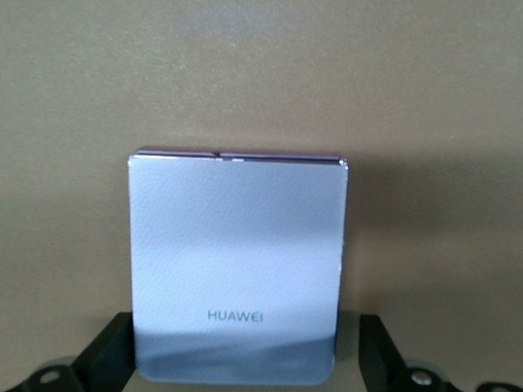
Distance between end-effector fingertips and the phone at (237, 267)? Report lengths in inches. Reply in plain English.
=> My estimate: 1.7 in.
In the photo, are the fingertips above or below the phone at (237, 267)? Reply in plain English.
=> The fingertips appear below the phone at (237, 267) in the photo.
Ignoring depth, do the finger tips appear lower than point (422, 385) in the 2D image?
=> No.
